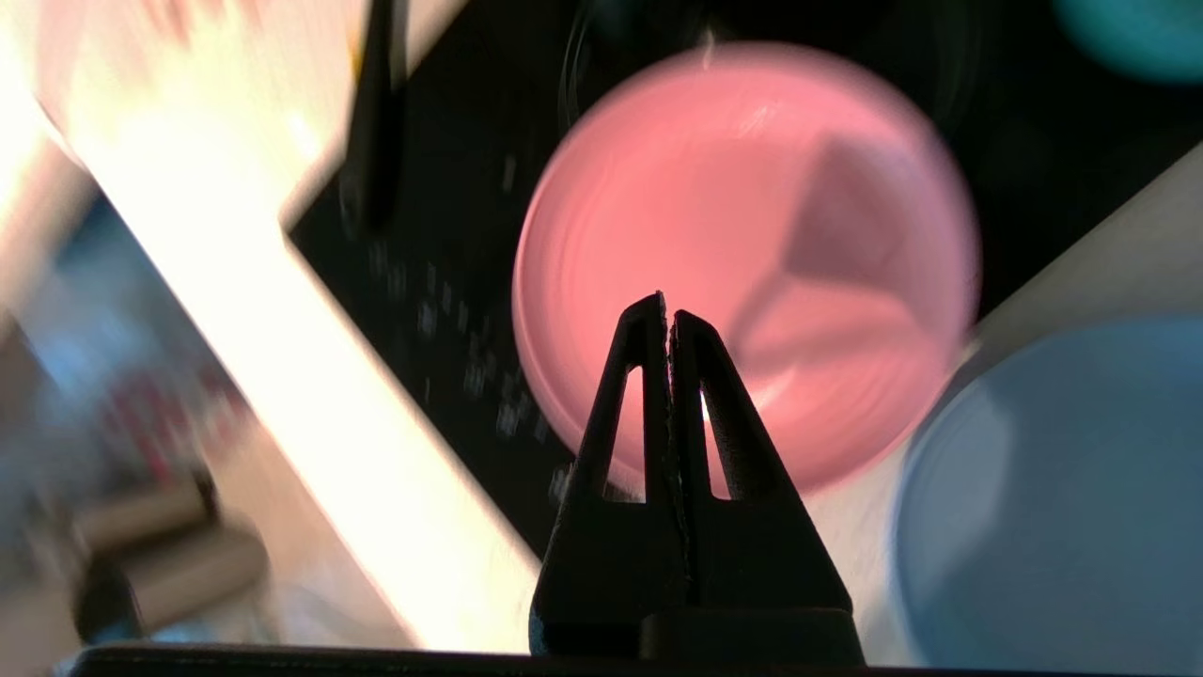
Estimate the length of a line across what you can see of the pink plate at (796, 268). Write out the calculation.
Physical size ≈ 20.2 cm
Edge pixels: (524, 221), (976, 300)
Size in the image = sqrt((976 - 524)^2 + (300 - 221)^2) = 459 px
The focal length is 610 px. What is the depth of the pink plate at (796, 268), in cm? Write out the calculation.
Distance from the camera = focal length * physical size / size in the image = 610 * 20.2 / 459 = 26.8 cm
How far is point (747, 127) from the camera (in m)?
0.280
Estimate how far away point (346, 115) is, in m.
0.365
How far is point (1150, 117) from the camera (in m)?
0.239
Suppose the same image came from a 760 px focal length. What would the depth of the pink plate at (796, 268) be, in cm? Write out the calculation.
Distance from the camera = focal length * physical size / size in the image = 760 * 20.2 / 459 = 33.4 cm
